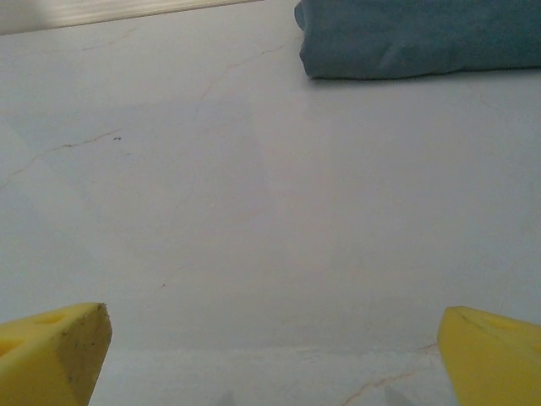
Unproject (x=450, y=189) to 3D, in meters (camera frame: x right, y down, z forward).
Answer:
(0.102, -0.008, 0.186)

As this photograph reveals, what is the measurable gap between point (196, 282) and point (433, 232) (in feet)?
0.413

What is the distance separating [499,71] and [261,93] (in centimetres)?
17.8

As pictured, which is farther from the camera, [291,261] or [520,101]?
[520,101]

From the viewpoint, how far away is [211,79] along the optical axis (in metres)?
0.290

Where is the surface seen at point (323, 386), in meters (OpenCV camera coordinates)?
(0.022, 0.076, 0.136)

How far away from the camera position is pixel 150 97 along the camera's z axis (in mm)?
286

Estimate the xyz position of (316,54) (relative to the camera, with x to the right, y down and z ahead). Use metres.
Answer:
(0.036, -0.112, 0.250)

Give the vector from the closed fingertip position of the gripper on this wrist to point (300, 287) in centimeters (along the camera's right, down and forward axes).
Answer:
(1.4, 0.8, 7.0)

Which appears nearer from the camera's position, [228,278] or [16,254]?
[228,278]

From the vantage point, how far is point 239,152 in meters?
0.228

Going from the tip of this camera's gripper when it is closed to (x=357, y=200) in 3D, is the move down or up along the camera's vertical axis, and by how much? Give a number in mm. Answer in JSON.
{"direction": "up", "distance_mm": 35}

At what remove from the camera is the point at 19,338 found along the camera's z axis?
71 mm

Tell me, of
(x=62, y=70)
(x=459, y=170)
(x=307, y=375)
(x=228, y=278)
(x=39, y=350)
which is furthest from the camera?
(x=62, y=70)

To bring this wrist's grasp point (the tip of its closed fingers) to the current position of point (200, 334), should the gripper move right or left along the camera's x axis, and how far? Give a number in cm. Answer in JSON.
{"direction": "left", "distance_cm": 3.3}

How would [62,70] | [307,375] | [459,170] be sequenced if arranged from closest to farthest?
[307,375]
[459,170]
[62,70]

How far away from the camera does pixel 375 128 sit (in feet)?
0.736

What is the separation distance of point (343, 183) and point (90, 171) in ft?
0.588

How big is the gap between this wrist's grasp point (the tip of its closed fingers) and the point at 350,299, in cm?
7.4

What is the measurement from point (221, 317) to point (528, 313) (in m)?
0.136

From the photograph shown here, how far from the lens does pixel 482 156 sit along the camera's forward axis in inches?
7.75

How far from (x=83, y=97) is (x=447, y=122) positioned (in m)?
0.305

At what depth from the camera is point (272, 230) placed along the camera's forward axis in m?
0.186

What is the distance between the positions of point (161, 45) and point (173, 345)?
1.009 feet

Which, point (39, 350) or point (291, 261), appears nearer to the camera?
point (39, 350)

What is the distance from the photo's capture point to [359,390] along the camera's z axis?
13.3 centimetres

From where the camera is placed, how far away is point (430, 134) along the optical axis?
21.3 cm
